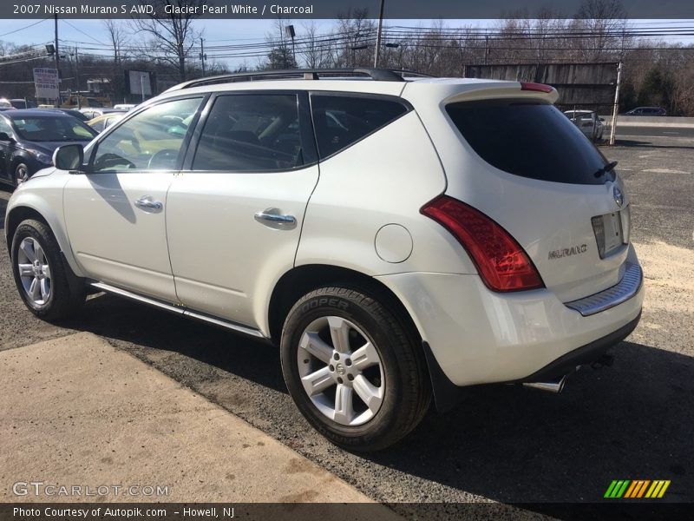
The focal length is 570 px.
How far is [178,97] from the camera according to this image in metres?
3.67

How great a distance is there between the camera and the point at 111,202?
12.4 ft

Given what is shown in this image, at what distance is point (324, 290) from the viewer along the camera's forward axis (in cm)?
275

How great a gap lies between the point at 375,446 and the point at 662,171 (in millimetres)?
14863

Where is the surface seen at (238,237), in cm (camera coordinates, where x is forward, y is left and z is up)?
(305, 58, 12)

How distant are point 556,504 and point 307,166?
1937 millimetres

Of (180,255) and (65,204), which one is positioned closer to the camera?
(180,255)

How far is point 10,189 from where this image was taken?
1201cm

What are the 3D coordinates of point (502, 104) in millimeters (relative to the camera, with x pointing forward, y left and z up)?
(2807, -767, 767)

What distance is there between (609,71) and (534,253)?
25194 millimetres

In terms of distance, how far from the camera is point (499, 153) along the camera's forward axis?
2.55 m

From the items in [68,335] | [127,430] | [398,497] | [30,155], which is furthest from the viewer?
[30,155]

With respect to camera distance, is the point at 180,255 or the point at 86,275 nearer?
the point at 180,255

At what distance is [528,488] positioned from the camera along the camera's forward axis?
8.40 feet

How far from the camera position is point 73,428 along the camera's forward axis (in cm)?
301

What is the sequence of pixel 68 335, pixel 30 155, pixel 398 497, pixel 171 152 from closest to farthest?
pixel 398 497 → pixel 171 152 → pixel 68 335 → pixel 30 155

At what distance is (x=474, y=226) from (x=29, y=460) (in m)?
2.36

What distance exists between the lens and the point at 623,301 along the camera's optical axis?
2.74 metres

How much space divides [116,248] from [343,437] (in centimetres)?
206

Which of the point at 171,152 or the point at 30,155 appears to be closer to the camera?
the point at 171,152

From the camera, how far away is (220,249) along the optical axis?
3160mm

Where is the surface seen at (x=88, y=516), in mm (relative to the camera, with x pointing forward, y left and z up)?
(2391, 1083, -1072)

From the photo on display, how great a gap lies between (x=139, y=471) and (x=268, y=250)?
121 centimetres
